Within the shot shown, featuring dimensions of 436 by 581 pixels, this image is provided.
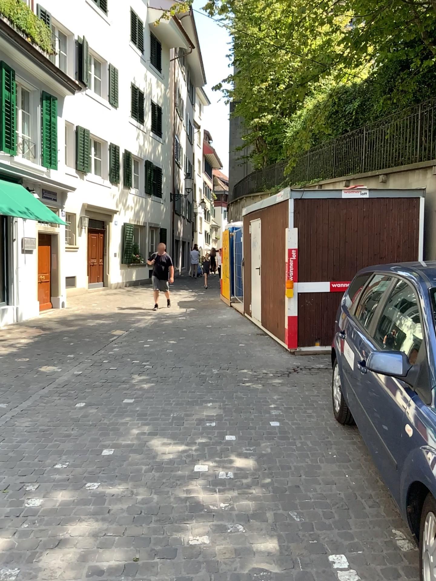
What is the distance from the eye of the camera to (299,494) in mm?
3121

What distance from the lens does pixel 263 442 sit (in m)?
3.98

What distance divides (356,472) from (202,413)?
1.68 metres

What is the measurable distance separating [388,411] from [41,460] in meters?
2.61

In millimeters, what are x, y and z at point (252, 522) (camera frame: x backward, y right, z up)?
(-2811, 192, -1350)

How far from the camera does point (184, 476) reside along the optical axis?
3.40 metres

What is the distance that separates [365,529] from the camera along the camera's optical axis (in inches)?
107

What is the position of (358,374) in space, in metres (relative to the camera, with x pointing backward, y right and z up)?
(-3.14, 0.90, -0.55)

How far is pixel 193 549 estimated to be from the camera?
254 centimetres

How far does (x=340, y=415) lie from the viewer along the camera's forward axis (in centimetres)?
435

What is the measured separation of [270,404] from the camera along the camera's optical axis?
193 inches

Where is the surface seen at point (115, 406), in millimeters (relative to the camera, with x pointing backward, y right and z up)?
(-4871, -1034, -1178)

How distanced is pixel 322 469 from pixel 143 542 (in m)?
1.44

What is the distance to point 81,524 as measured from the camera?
2.80 meters

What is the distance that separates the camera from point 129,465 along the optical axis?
11.8 feet
